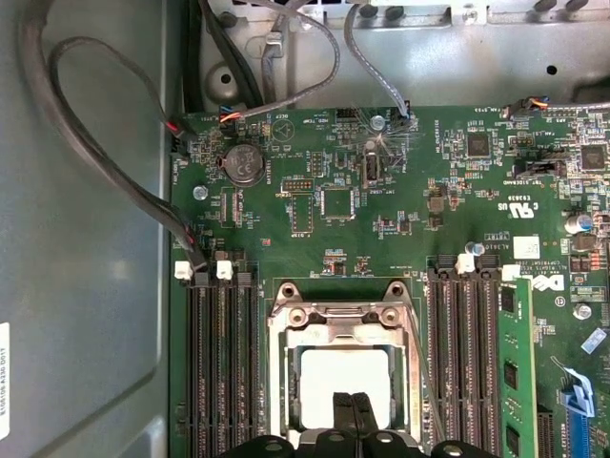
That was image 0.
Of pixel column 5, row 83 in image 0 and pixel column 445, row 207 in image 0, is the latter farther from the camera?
yes
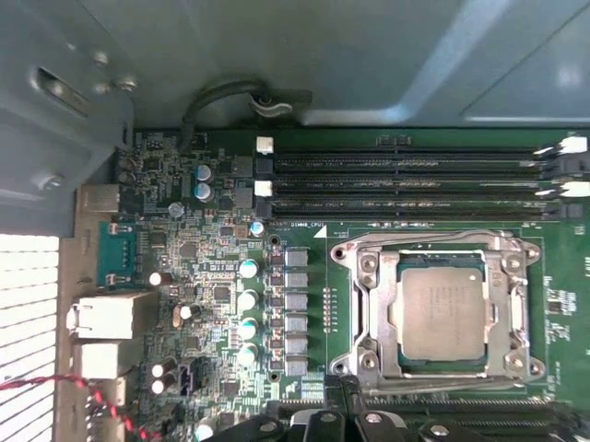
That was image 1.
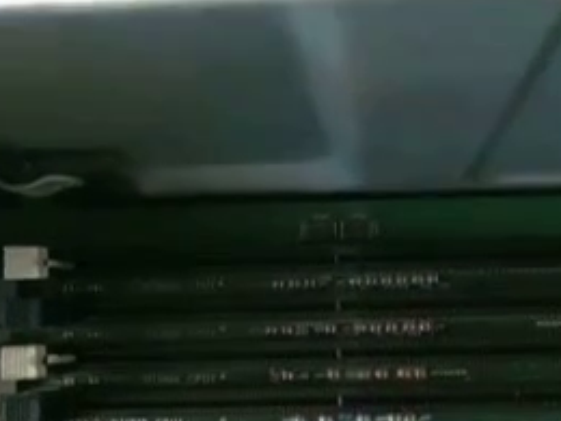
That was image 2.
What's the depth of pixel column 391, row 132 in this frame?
5.4 inches or so.
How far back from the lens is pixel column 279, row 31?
Roughly 3.8 inches.
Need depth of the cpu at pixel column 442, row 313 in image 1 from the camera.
That's 6.7 inches.
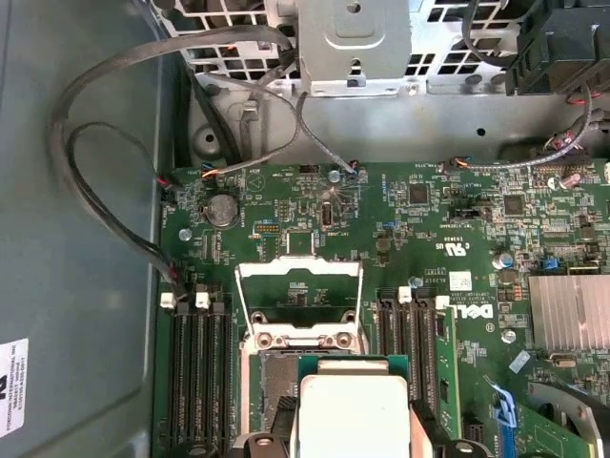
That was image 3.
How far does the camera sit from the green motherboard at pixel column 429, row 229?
The green motherboard at pixel column 429, row 229 sits about 9.1 inches away.
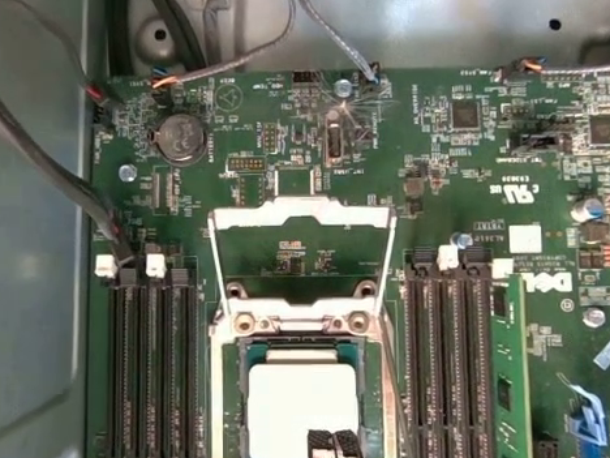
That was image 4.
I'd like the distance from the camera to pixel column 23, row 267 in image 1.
5.1 inches or so.
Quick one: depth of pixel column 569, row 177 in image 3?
Around 8.9 inches.
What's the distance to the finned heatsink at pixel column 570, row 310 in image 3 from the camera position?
Roughly 8.3 inches.
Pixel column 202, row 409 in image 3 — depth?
It's about 8.6 inches away.
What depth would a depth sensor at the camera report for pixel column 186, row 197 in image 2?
The depth is 7.6 inches.
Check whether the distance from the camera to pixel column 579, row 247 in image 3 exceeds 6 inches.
yes
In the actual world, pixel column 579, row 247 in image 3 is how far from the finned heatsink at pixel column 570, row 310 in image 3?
Close to 1.6 inches.
